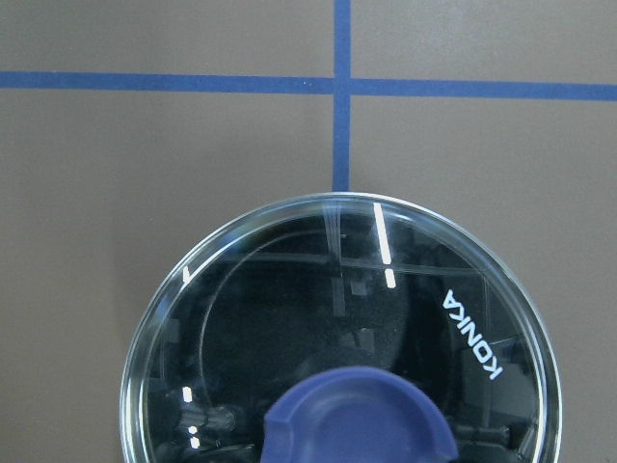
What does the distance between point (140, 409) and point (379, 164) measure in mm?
180

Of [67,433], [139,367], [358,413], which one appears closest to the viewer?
[358,413]

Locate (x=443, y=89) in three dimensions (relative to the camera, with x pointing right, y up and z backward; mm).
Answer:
(81, 87, -269)

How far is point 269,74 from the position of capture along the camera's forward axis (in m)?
0.268

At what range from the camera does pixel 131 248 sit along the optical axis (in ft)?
0.873

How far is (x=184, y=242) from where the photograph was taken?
0.266 meters

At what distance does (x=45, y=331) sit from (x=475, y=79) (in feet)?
0.976

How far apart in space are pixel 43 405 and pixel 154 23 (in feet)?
0.777

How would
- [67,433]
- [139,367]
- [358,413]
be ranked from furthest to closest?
[67,433], [139,367], [358,413]

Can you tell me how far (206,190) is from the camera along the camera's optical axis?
0.267 metres

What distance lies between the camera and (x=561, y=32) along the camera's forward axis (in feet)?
0.882

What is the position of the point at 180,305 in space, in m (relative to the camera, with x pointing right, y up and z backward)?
(-0.057, -0.032, -0.201)

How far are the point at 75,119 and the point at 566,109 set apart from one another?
0.965ft

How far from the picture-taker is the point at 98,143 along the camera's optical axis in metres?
0.266

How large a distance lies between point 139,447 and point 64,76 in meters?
0.213

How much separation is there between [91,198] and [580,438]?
1.074 feet

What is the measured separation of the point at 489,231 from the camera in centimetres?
26.8

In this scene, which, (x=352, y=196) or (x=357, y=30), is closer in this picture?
(x=352, y=196)

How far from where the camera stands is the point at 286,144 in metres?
0.267

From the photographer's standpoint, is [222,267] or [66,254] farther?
[66,254]

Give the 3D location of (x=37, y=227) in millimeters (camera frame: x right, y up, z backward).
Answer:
(-162, 4, -266)

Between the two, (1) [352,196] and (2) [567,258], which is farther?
(2) [567,258]

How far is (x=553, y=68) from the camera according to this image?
269mm
